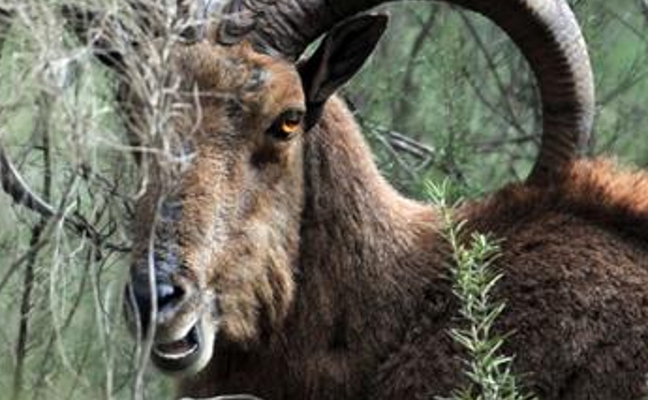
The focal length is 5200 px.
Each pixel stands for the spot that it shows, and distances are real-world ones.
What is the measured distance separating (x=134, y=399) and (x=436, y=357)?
348cm

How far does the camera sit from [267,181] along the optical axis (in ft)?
57.6

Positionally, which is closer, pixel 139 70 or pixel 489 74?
pixel 139 70

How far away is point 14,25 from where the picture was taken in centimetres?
1493

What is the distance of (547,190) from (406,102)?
6581 millimetres

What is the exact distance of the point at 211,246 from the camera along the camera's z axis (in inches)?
667

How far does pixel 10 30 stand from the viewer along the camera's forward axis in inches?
617

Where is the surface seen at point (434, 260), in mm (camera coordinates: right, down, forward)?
(395, 214, 18543)

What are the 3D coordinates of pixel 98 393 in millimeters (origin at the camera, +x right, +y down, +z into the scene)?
(-855, 734, 19736)

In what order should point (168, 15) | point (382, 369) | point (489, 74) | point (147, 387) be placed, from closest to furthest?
point (168, 15) → point (382, 369) → point (147, 387) → point (489, 74)

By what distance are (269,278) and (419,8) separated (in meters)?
8.74

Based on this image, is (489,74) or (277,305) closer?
(277,305)

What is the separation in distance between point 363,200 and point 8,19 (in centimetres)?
386

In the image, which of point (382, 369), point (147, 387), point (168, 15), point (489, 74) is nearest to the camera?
point (168, 15)

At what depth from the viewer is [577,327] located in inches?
701

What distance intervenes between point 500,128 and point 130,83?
32.7ft

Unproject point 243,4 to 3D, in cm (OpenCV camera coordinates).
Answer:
(-28, -67, 1776)

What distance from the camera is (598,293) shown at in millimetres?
17941

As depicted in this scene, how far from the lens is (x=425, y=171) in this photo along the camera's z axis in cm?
2345

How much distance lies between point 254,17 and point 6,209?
2807 mm

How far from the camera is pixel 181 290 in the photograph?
54.4 ft

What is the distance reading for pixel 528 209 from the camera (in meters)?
18.6

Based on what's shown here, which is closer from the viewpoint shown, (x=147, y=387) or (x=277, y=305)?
(x=277, y=305)
